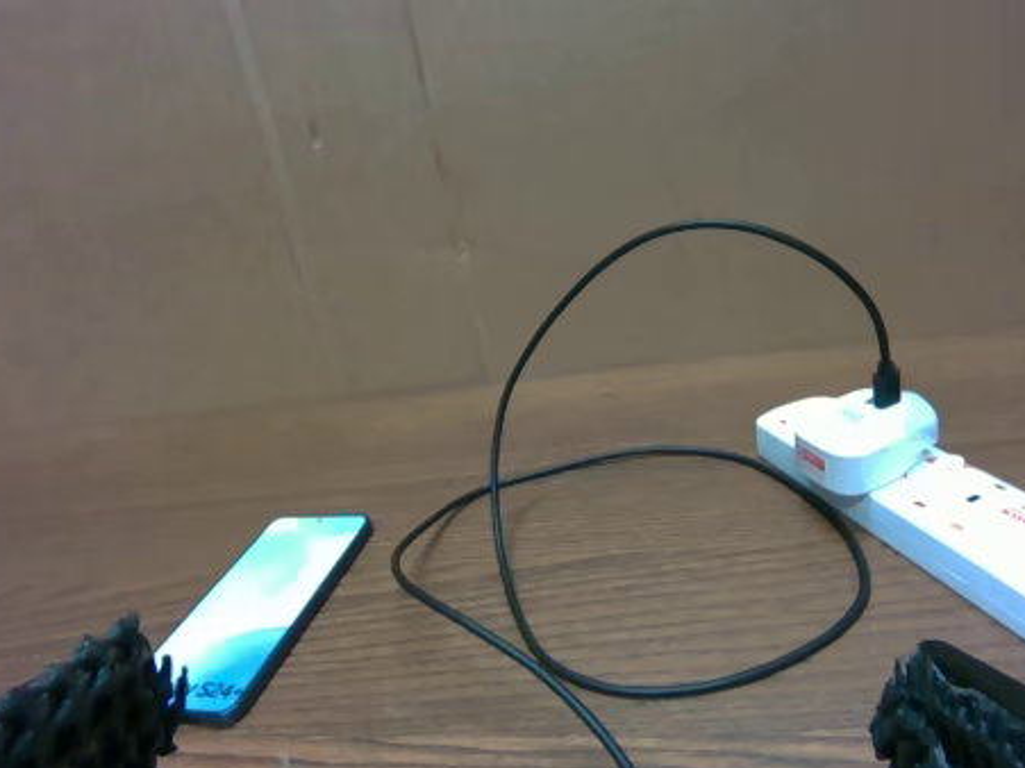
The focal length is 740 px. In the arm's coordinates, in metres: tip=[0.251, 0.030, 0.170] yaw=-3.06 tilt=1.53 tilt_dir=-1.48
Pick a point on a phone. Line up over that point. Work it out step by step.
Phone: pixel (237, 635)
Where the gripper would land: below the picture
Offset right in the picture ~ -0.197 m
Offset up in the picture ~ 0.221 m
Picture right, in the arm's axes = (cos(yaw), sin(yaw)) = (cos(-3.06), sin(-3.06)) = (-0.997, -0.082)
Picture up, in the arm's axes = (-sin(yaw), cos(yaw)) = (0.082, -0.997)
Move = offset right * picture right + offset up * picture up = -0.197 * (-0.997, -0.082) + 0.221 * (0.082, -0.997) = (0.215, -0.204) m
Target = tip + move = (0.251, 0.030) + (0.215, -0.204) = (0.466, -0.174) m
Length of the move = sqrt(0.215**2 + (-0.204)**2) = 0.296 m
Already lined up (within 0.02 m)? 0.296 >= 0.02, so no
